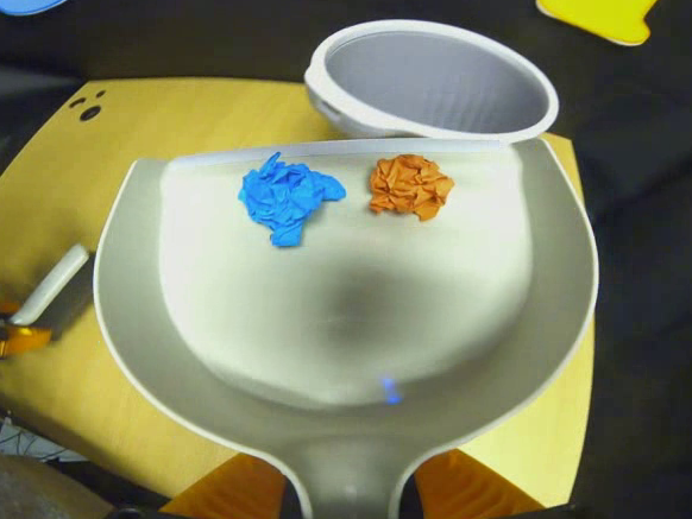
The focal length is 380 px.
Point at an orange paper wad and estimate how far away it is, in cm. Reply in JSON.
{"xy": [410, 187], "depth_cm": 17.0}
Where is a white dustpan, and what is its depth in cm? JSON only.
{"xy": [347, 339], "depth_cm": 16.2}
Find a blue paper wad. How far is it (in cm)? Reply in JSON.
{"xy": [287, 197], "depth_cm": 17.2}
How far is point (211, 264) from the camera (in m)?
0.175
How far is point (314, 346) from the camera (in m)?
0.161
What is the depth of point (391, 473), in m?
0.099
